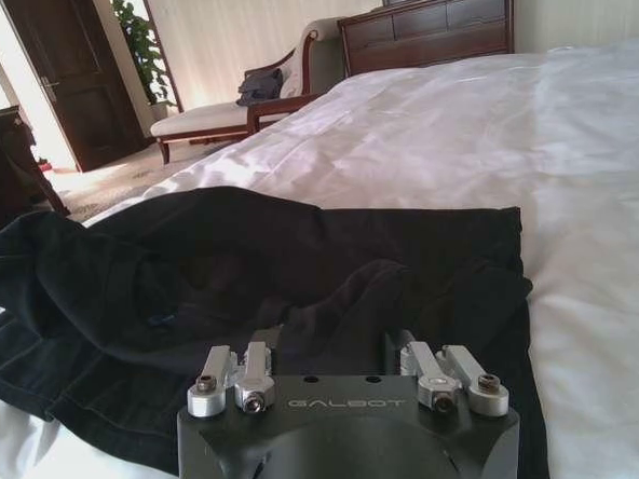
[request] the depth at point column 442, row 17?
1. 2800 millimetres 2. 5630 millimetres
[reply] 1. 2800 millimetres
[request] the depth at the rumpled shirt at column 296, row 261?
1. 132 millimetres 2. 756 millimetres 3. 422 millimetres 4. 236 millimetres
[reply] 3. 422 millimetres
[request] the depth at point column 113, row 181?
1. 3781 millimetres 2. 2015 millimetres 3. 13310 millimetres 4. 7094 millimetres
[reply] 1. 3781 millimetres
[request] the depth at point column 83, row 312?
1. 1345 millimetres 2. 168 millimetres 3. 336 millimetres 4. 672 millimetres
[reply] 3. 336 millimetres
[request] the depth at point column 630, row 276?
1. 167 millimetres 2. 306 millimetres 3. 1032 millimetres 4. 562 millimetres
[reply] 2. 306 millimetres
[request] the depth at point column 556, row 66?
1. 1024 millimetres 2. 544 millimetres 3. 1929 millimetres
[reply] 1. 1024 millimetres
